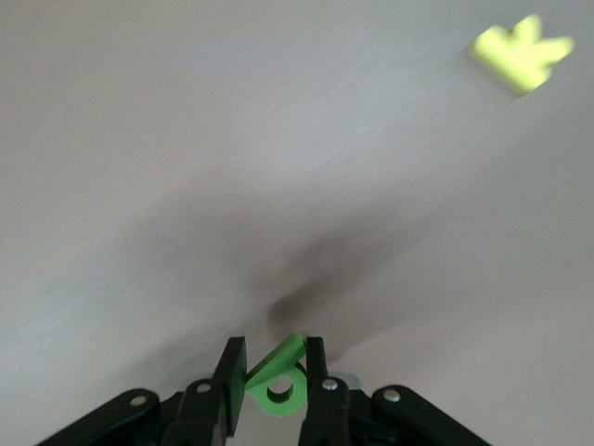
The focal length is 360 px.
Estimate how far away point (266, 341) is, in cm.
17.4
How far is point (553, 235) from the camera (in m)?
0.165
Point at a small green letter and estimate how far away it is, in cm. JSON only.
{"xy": [278, 386], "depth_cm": 16.9}
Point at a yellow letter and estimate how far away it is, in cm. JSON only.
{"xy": [521, 55], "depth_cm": 15.0}
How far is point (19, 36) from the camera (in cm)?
16.2
